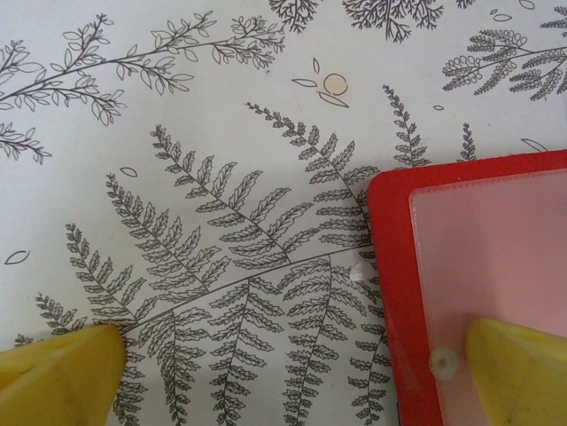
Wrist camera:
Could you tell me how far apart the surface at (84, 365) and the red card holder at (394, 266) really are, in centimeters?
8.0 cm
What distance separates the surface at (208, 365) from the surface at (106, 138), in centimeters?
7.2 cm
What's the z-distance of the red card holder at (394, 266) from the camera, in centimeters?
9.5 cm
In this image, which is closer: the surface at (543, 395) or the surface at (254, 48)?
The surface at (543, 395)
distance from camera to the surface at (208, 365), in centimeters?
9.7 cm
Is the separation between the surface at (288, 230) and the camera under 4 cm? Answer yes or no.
No
